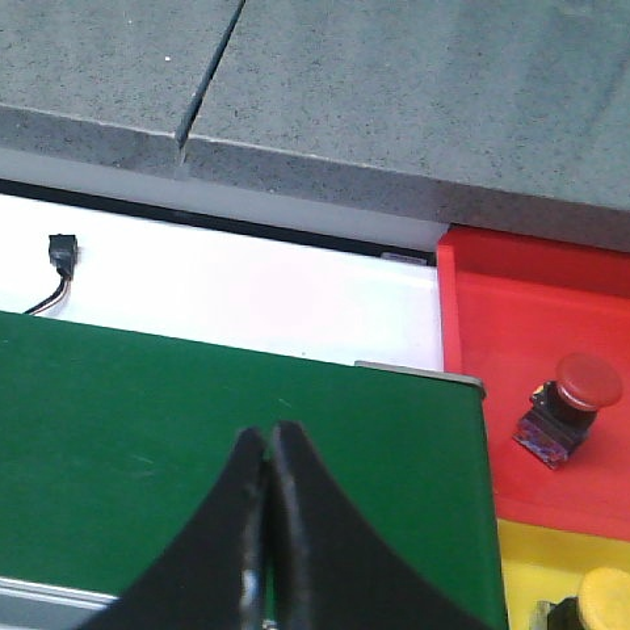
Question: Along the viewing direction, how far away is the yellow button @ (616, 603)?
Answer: 29.8 cm.

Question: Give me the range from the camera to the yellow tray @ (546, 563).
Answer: 38.0 cm.

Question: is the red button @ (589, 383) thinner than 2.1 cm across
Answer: No.

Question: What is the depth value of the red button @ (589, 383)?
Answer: 38.2 cm.

